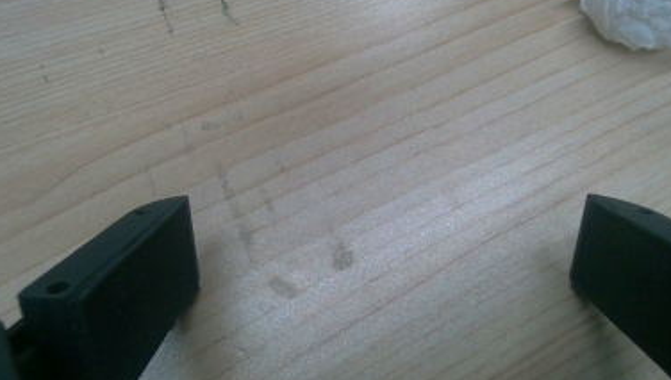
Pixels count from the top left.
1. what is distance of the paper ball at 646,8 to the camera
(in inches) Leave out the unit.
4.4
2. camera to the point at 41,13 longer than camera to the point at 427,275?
Yes.
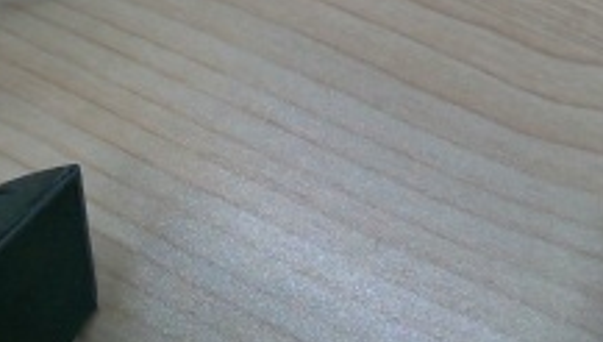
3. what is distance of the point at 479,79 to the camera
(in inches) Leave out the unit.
4.4
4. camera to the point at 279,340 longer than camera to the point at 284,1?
No.
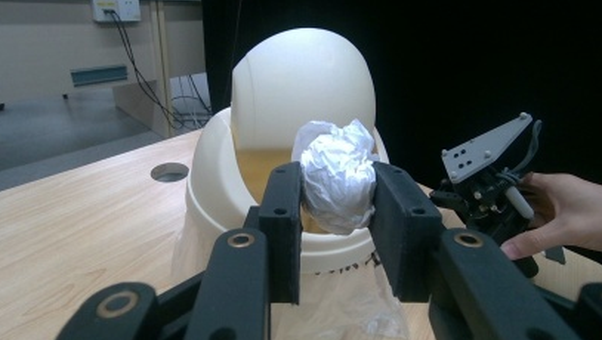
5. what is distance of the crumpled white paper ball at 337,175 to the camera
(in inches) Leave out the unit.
3.8
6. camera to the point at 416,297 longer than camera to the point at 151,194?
No.
